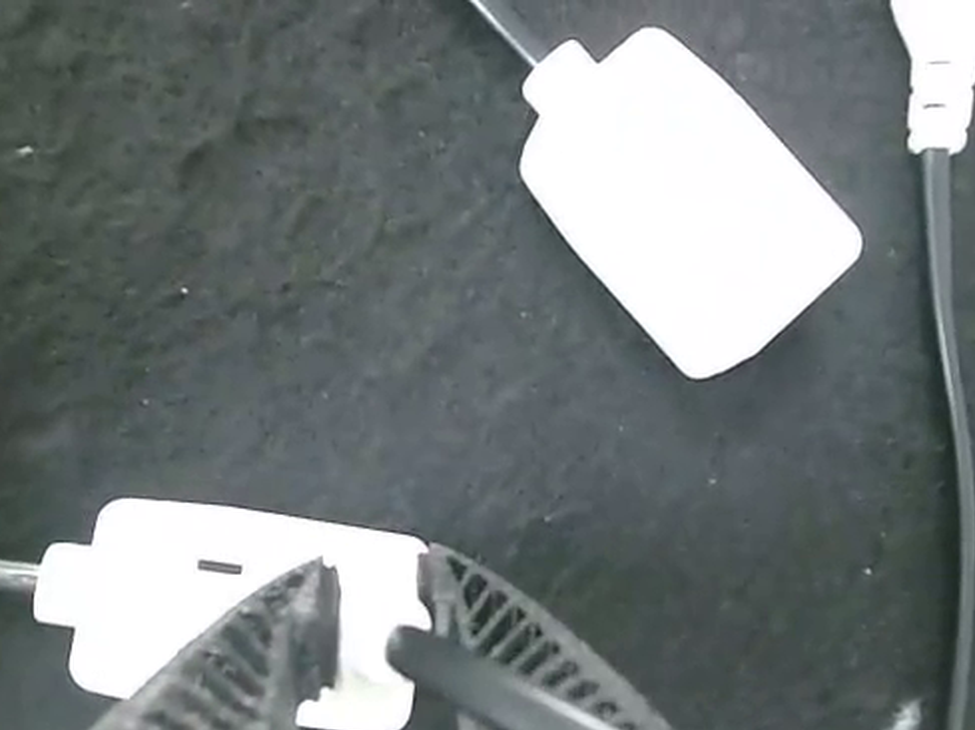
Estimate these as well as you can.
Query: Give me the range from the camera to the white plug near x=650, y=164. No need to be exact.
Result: 14 centimeters.
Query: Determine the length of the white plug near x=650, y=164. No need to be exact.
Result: 6 centimeters.
